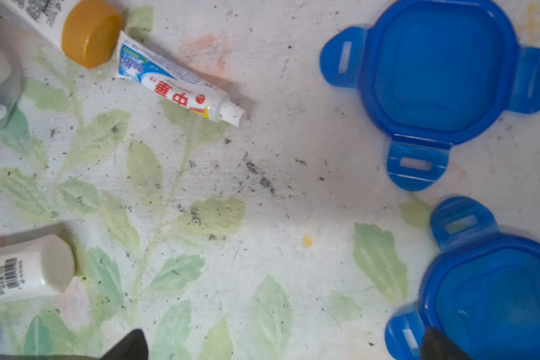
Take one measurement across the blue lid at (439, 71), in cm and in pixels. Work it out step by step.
Physical size ~ 8.6 cm
Edge pixels: (393, 4), (481, 132)
Size in the image = sqrt((481 - 393)**2 + (132 - 4)**2) = 155 px
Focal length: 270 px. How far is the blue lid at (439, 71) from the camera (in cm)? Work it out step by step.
Depth = focal length * physical size / size in the image = 270 * 8.6 / 155 = 15.0 cm
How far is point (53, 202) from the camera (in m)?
0.207
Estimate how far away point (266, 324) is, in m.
0.187
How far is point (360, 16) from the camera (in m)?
0.169
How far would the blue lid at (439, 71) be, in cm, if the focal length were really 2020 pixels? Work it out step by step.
Depth = focal length * physical size / size in the image = 2020 * 8.6 / 155 = 112.1 cm
